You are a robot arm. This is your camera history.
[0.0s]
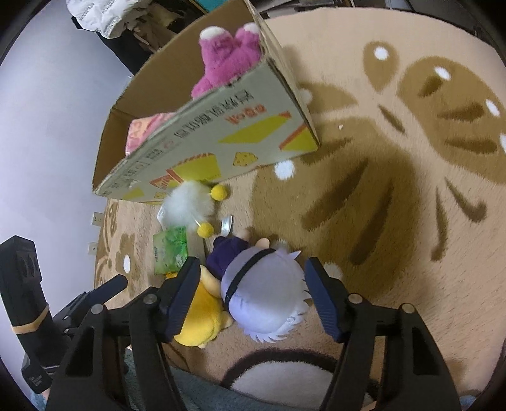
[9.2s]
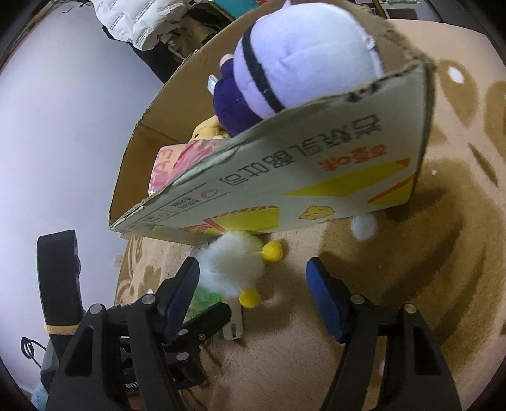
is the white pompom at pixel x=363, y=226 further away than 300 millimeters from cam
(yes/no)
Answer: No
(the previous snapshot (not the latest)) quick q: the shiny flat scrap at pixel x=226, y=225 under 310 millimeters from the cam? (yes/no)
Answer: Yes
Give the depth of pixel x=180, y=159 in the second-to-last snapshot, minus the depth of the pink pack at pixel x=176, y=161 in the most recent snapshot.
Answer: 37 millimeters
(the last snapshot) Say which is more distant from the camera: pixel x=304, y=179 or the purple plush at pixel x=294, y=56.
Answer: Pixel x=304, y=179
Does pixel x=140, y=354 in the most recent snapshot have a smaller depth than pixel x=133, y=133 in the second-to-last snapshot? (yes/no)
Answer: Yes
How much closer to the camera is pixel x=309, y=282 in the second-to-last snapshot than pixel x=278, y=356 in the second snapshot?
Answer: 24 millimeters
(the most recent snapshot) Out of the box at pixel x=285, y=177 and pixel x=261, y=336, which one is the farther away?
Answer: Pixel x=261, y=336
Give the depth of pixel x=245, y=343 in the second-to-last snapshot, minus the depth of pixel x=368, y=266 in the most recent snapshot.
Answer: 59 millimeters
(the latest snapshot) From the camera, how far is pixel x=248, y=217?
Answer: Approx. 118 millimeters
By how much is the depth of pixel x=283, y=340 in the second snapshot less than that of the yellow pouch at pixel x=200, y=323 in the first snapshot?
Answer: 21 millimeters
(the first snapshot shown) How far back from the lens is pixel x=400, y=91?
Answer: Approx. 121 millimeters
